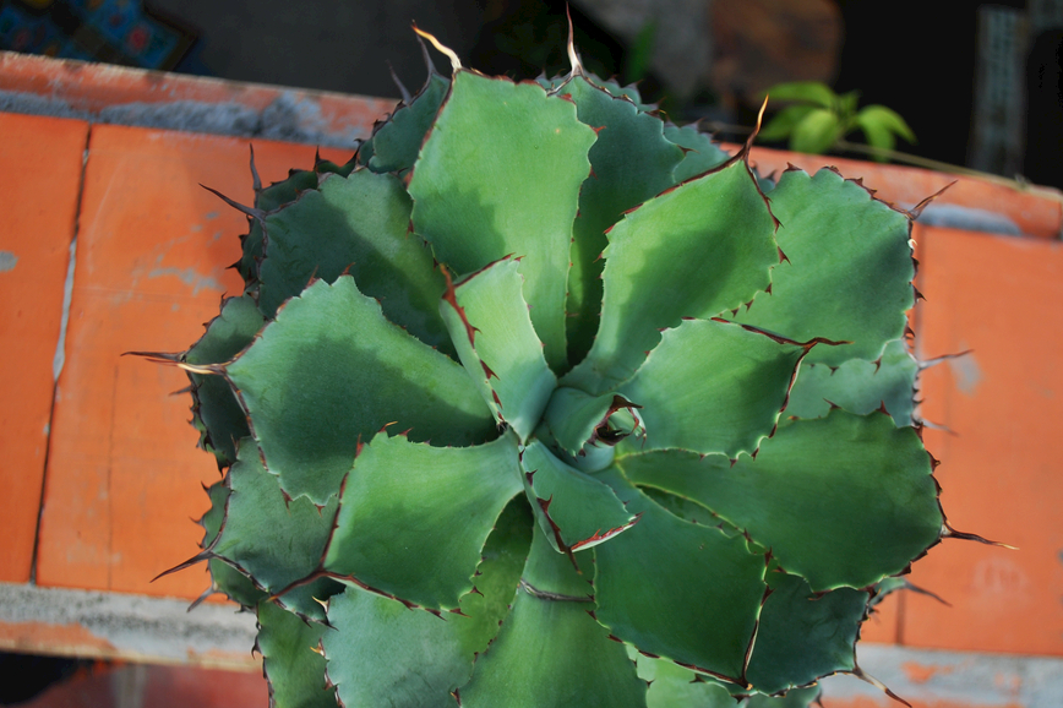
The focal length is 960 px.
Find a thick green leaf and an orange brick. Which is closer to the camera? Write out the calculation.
Thick green leaf: pixel (817, 495), depth ≈ 34.3 cm
Orange brick: pixel (129, 397), depth ≈ 49.4 cm
Compare the depths: 34.3 < 49.4
Closer: thick green leaf
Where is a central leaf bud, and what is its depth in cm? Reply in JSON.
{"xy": [588, 426], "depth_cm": 33.1}
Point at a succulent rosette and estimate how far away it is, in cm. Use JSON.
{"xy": [557, 444], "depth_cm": 35.7}
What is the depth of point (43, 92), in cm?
51.3
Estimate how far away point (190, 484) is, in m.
0.496
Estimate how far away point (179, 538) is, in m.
0.497
